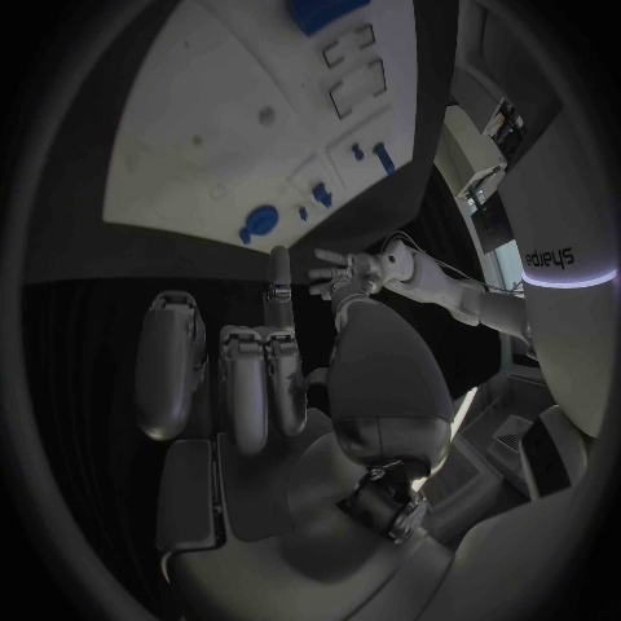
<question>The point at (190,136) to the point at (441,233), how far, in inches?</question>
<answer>Roughly 60.8 inches</answer>
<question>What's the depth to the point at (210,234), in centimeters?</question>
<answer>Roughly 26.2 centimeters</answer>
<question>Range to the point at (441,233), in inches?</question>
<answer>Roughly 41.9 inches</answer>
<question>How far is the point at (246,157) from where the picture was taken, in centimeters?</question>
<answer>Roughly 17.0 centimeters</answer>
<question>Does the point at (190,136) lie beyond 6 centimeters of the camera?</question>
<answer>Yep</answer>
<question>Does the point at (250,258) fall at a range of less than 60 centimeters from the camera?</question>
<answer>Yep</answer>
